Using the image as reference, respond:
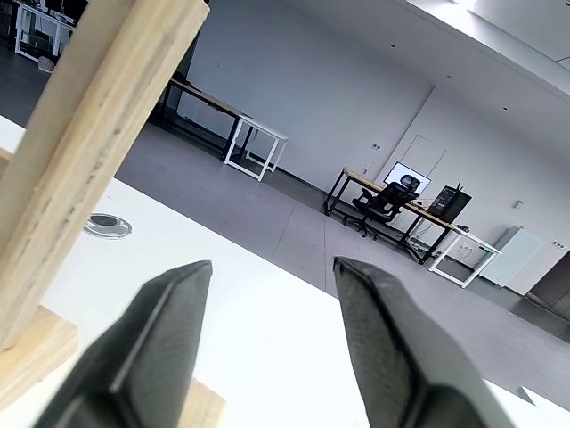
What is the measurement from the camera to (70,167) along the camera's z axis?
119 millimetres

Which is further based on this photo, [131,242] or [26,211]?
[131,242]

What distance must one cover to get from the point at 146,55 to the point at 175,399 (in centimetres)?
12.9

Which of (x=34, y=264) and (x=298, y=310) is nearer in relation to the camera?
(x=34, y=264)

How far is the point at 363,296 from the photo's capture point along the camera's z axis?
74 mm

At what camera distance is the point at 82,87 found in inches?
4.32

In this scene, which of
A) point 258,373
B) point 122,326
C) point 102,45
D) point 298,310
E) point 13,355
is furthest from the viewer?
point 298,310

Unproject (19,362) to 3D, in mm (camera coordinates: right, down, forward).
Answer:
(-154, 75, 155)

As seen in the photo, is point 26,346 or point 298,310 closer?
point 26,346

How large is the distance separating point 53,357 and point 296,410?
0.601ft

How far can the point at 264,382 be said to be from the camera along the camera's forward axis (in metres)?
0.238

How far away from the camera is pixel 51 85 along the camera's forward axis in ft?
0.359

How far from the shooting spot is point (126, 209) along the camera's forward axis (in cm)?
37.1

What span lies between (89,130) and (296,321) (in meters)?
0.272

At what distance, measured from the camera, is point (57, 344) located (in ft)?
0.579

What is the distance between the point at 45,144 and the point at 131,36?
5.8 cm

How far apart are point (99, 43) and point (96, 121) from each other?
30 mm

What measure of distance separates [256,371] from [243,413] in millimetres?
40

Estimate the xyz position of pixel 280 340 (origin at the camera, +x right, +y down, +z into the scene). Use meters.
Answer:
(-0.003, 0.112, 0.286)

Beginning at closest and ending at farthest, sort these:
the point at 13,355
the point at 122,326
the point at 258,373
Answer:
the point at 122,326 → the point at 13,355 → the point at 258,373

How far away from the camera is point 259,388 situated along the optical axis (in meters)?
0.232

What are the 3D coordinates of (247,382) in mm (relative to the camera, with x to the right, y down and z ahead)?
(-30, 127, 232)

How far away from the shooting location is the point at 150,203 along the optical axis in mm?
411
